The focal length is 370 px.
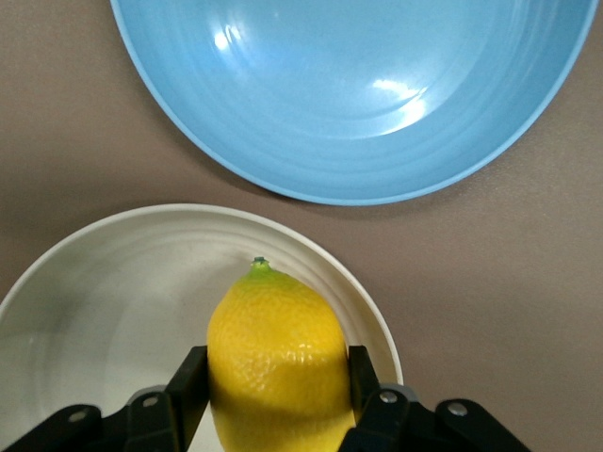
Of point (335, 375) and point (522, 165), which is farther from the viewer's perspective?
point (522, 165)

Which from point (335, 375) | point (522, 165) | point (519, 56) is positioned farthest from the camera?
point (522, 165)

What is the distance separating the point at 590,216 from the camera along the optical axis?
185 mm

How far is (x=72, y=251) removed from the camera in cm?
15.7

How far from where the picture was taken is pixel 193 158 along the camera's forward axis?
17.6 centimetres

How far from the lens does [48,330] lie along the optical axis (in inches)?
6.81

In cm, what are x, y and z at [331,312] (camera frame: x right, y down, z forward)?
(1.1, 3.4, 14.7)

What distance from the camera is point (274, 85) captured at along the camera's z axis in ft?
0.542

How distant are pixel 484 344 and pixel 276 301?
12.5 centimetres

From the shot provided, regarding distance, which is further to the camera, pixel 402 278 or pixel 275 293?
pixel 402 278

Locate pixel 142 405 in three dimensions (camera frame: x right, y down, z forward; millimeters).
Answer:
(-49, 54, 110)

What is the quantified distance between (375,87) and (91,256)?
0.491 feet

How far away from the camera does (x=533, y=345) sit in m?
0.194

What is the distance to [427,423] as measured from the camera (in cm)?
10.7

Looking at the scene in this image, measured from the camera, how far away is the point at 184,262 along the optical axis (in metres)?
0.175

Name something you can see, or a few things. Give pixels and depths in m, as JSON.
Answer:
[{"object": "lemon", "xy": [277, 363], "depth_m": 0.125}, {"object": "beige-pink plate", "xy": [94, 282], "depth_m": 0.173}]

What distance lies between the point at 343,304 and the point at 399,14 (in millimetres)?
134

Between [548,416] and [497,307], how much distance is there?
0.237ft
